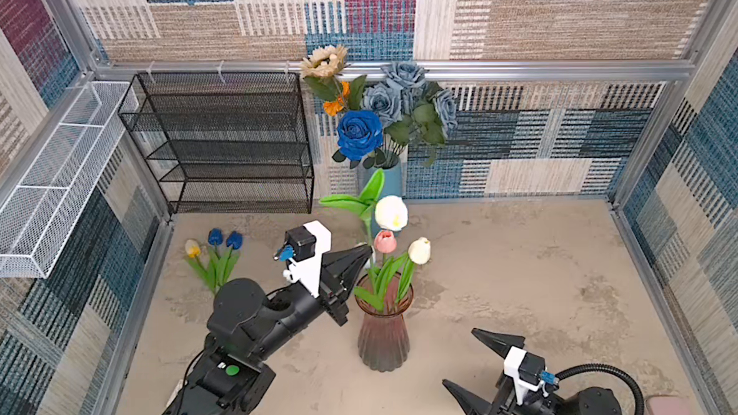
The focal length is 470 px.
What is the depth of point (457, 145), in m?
1.162
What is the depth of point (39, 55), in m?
0.822
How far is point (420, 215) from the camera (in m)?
1.212
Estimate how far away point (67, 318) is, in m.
0.869
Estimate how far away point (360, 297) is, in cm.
79.8
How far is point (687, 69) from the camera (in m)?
0.968
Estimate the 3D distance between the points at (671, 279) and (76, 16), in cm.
134.6
